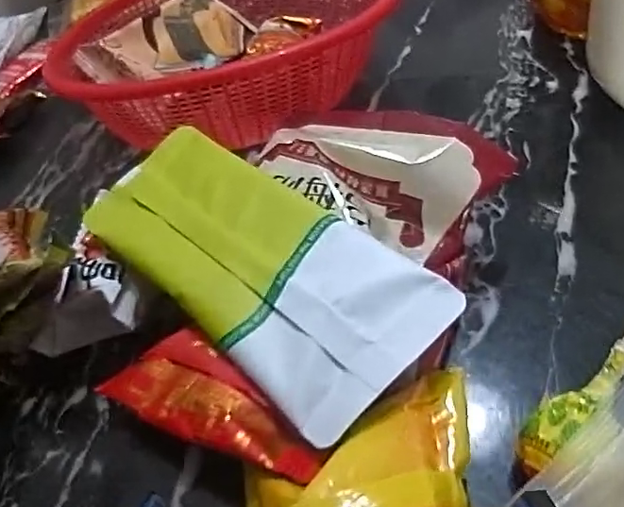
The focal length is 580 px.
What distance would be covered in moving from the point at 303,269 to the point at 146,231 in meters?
0.059

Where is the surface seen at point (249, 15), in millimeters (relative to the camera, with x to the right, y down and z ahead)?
(-39, -150, 342)

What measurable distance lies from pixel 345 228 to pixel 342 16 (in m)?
0.195

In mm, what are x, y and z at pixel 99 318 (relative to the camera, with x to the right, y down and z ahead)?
(-73, 21, 190)

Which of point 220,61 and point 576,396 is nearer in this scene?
point 576,396

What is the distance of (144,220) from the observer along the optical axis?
0.186 meters

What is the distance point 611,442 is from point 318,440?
70mm

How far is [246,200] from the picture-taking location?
17.6 cm

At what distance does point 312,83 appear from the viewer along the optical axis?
0.237 metres

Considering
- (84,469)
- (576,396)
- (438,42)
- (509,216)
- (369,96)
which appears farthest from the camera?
(438,42)

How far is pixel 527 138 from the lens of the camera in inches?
9.93

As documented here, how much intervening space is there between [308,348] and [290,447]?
2.5 centimetres

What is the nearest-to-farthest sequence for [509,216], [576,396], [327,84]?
[576,396]
[509,216]
[327,84]

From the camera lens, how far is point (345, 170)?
18.6cm

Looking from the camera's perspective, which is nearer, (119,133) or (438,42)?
(119,133)

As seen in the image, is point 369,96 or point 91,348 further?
point 369,96

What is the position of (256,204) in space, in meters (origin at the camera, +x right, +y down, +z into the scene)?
(-0.017, -0.015, 0.174)

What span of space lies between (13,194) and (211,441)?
22.2 centimetres

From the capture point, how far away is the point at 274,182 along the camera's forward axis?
178mm

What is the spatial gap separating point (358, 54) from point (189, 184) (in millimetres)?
106

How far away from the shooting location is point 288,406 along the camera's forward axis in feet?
0.449

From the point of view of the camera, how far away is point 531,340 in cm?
17.8

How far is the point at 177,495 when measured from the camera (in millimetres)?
161
